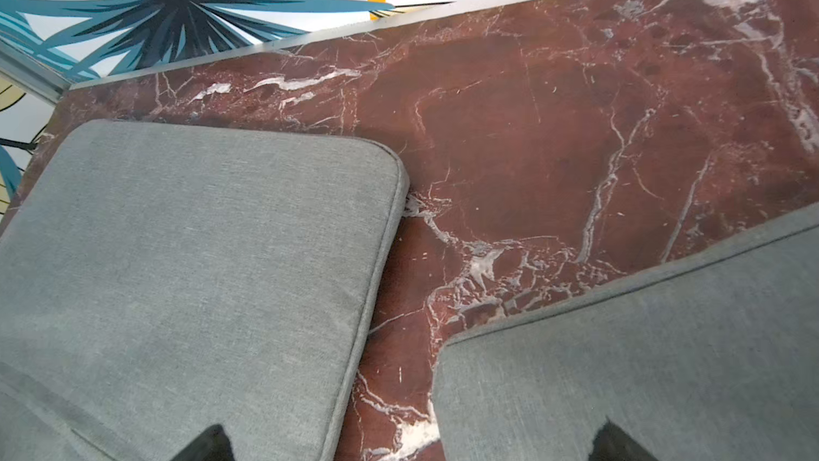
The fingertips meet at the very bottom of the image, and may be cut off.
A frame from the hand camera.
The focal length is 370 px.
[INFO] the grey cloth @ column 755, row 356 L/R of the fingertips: Right
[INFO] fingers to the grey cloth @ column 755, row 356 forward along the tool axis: 5.3 centimeters
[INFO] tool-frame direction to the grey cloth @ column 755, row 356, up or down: Down
